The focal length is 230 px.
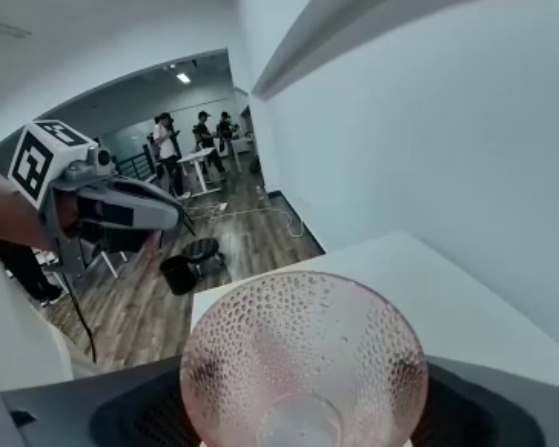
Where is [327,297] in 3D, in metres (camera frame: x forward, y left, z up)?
(0.072, -0.016, -0.024)

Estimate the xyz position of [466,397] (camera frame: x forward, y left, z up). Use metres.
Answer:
(0.039, -0.047, -0.044)

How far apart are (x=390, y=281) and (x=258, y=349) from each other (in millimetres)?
456

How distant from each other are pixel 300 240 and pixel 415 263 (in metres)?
1.804

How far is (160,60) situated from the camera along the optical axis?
101.70 inches

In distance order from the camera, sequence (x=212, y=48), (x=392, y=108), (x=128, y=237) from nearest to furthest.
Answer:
(x=128, y=237) → (x=392, y=108) → (x=212, y=48)

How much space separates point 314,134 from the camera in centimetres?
143.2

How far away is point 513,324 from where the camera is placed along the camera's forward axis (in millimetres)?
260

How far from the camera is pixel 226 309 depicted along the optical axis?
2.80 inches

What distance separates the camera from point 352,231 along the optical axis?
1.186 m

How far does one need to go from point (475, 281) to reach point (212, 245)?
1941mm

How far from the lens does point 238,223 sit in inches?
116.58

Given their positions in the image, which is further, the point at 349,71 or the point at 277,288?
the point at 349,71

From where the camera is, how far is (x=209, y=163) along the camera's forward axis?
4933 millimetres

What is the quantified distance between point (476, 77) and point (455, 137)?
139 millimetres

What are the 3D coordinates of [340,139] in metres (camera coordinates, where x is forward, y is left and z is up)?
(1.069, -0.282, 0.409)

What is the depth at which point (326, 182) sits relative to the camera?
4.647ft

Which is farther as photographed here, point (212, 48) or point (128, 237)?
point (212, 48)

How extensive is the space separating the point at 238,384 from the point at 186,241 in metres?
2.996

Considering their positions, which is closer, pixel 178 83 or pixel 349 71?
pixel 349 71

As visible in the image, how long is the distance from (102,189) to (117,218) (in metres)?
0.035

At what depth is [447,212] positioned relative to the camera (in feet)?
1.655

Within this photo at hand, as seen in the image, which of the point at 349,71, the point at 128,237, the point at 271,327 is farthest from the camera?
the point at 349,71
